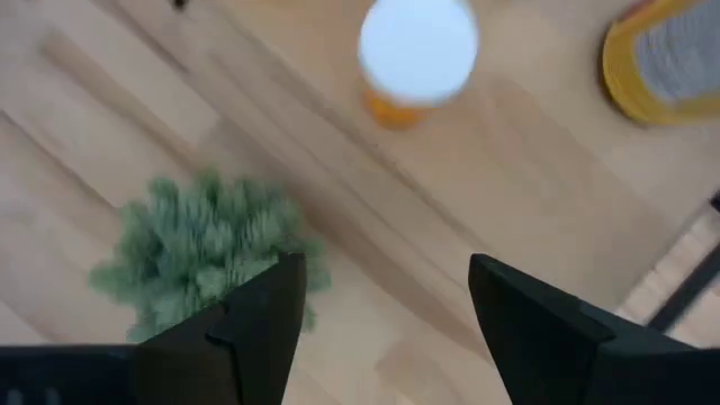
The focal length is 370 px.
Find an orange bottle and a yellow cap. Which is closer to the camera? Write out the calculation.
Orange bottle: at (416, 51), depth ≈ 14.1 cm
Yellow cap: at (665, 62), depth ≈ 16.5 cm
Comparison: 14.1 < 16.5
Closer: orange bottle
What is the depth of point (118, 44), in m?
0.350
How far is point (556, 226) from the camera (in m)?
0.209
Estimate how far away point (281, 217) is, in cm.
24.7
